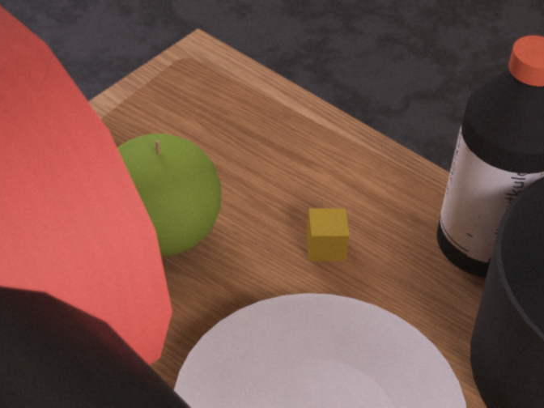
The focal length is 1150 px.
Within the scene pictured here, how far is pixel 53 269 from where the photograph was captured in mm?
239

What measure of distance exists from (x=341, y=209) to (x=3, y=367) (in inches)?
21.56

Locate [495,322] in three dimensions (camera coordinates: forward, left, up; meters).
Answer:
(0.644, -0.126, -0.067)

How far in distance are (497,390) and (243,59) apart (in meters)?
0.355

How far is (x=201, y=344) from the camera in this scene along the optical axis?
0.677 m

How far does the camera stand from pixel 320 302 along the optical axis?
70.6cm

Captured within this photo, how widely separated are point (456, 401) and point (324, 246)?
5.56 inches

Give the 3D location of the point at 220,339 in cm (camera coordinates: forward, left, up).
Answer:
(68.4, 3.0, -8.0)

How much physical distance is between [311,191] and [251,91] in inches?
4.38

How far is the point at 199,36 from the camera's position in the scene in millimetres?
912

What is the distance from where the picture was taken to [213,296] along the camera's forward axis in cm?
73.0

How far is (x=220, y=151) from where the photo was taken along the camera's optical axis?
2.697ft

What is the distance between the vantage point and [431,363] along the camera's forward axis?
26.76 inches

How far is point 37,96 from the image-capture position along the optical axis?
24.4 centimetres

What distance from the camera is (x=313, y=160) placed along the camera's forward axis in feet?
2.693

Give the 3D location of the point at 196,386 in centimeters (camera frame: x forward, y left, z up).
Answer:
(66.2, 4.3, -10.5)

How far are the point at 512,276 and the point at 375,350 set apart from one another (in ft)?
0.361

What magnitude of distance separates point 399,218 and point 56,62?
1.821 ft
